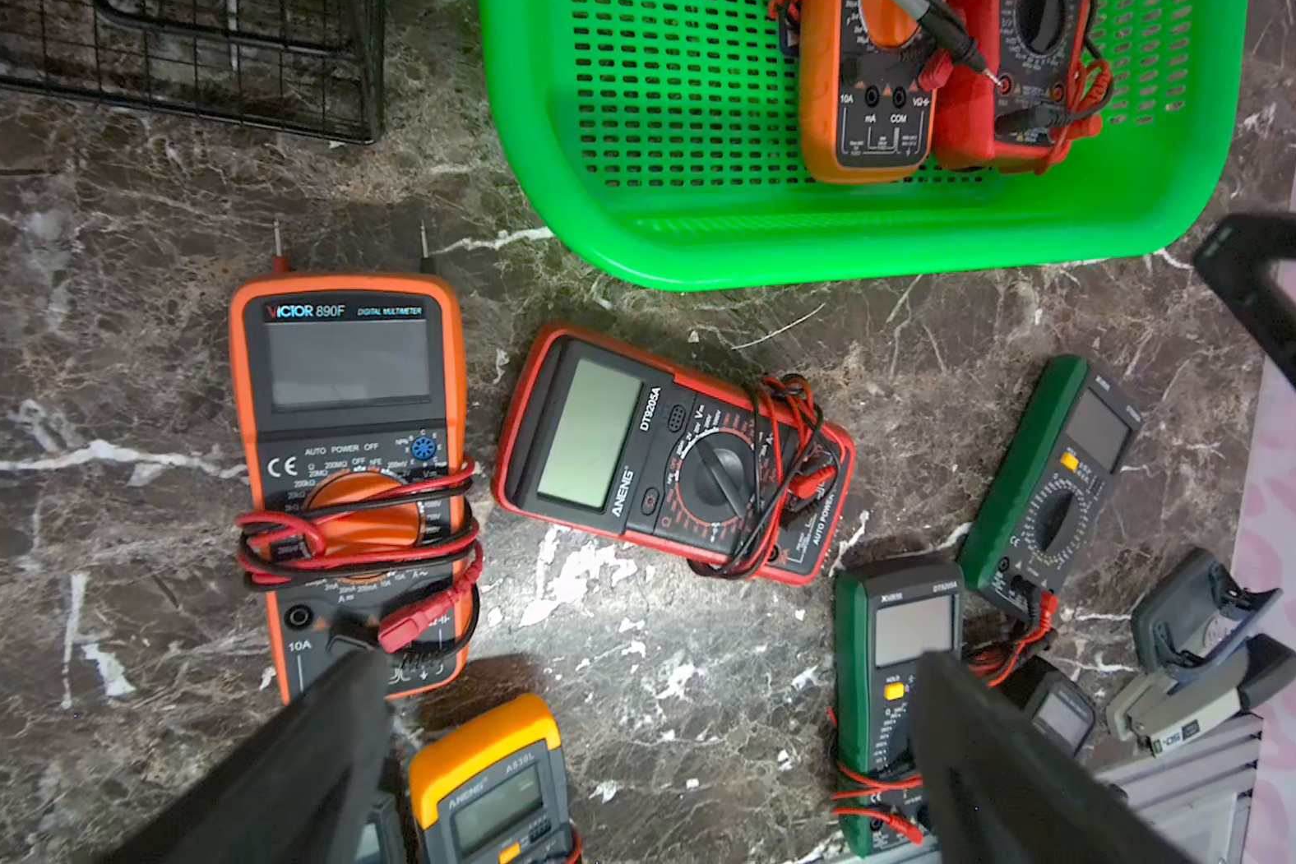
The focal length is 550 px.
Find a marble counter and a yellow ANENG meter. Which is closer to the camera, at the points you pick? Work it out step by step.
Marble counter: pixel (48, 218), depth ~ 20.9 cm
Yellow ANENG meter: pixel (492, 775), depth ~ 25.4 cm
Comparison: 20.9 < 25.4
Closer to the camera: marble counter
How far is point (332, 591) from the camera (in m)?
0.220
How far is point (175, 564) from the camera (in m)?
0.235
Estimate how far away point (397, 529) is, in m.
0.219
